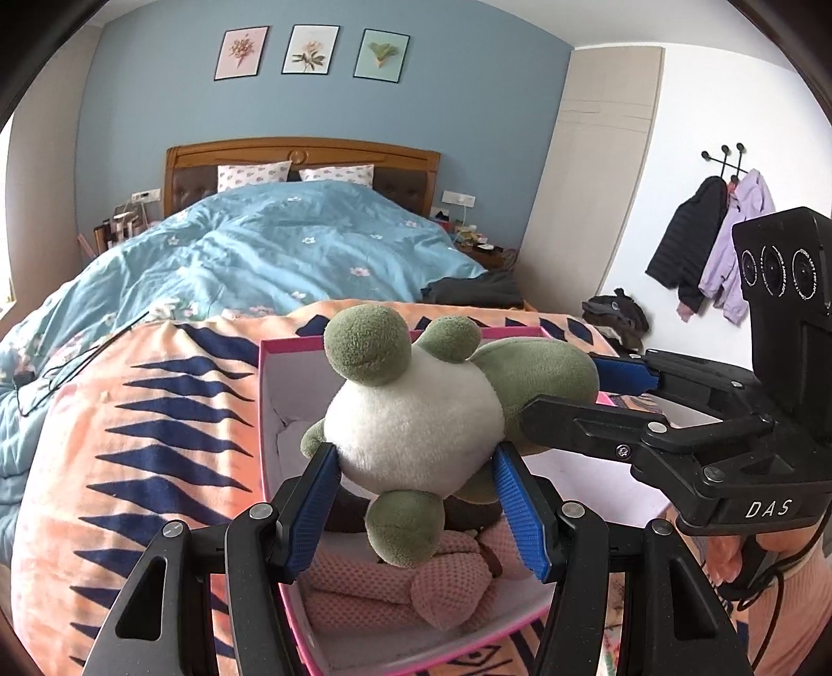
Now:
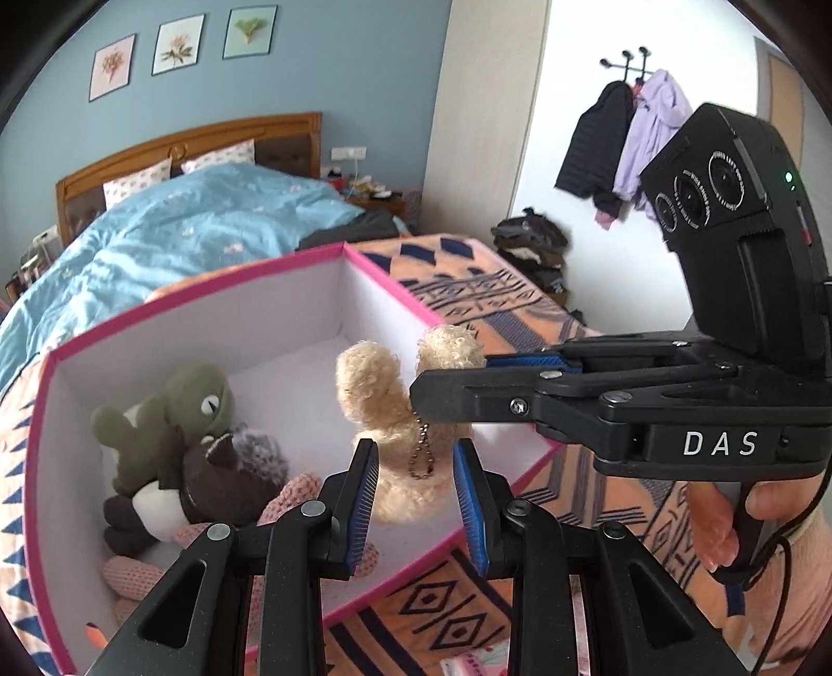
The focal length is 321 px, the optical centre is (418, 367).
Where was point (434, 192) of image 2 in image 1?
[530, 254]
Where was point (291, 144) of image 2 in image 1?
[409, 178]
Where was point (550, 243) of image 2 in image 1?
[633, 326]
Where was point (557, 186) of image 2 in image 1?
[647, 272]
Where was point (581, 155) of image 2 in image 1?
[673, 246]
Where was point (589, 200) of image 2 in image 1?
[674, 292]
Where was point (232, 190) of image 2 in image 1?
[351, 209]
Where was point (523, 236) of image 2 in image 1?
[611, 315]
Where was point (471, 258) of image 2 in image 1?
[591, 343]
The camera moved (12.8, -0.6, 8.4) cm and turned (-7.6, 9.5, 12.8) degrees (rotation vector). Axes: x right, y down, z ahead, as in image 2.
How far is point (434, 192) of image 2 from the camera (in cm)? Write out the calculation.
Match in image 1: (530, 254)
Lens distortion: too large to triangulate
Estimated depth ≈ 211.1 cm
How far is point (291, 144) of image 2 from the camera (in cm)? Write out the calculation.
Match in image 1: (409, 178)
Lens distortion: too large to triangulate
Estimated depth ≈ 145.2 cm
